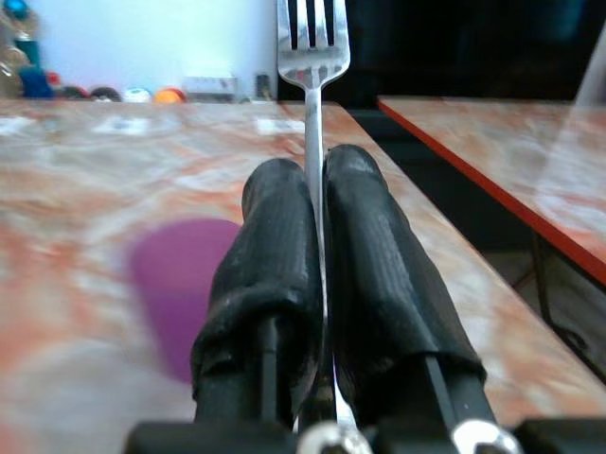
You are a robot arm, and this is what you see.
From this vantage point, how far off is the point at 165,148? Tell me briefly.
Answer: Estimated at 57.9 centimetres.
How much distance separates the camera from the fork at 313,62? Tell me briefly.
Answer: Around 12.3 centimetres.
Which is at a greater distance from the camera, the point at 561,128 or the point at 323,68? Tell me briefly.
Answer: It would be the point at 561,128.
